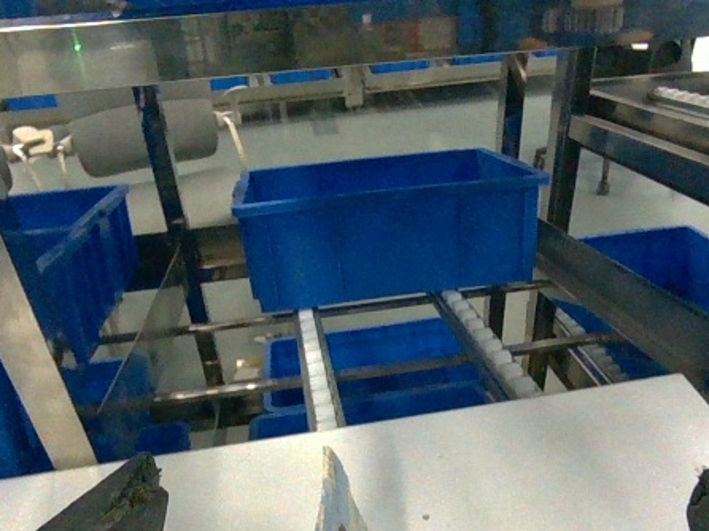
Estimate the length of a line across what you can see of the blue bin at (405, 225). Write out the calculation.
Physical span ≈ 44.2 cm
Endpoints: (244, 242), (535, 213)
Span in pixels = √((535 - 244)² + (242 - 213)²) = 292 px
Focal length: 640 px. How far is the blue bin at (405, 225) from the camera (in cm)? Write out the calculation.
Depth = focal length · physical span / span in pixels = 640 · 44.2 / 292 = 96.9 cm
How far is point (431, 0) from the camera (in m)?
0.38
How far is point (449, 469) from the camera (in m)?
0.53
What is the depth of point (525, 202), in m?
0.97
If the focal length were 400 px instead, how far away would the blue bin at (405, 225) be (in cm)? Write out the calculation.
Depth = focal length · physical span / span in pixels = 400 · 44.2 / 292 = 60.5 cm
